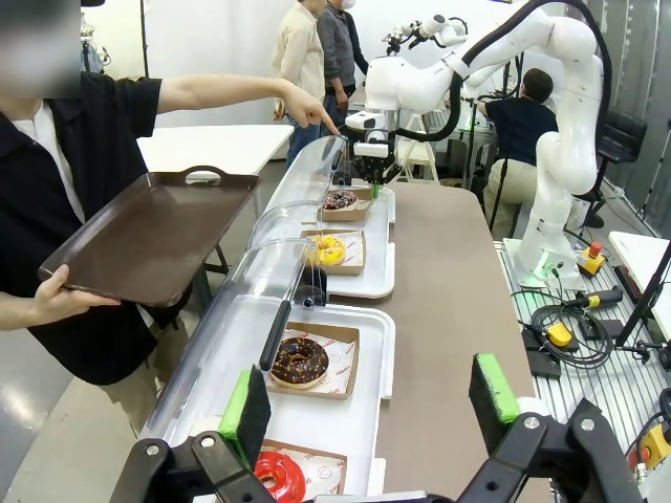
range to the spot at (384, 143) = 80 cm.
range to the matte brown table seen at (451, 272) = 79 cm.
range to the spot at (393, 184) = 112 cm.
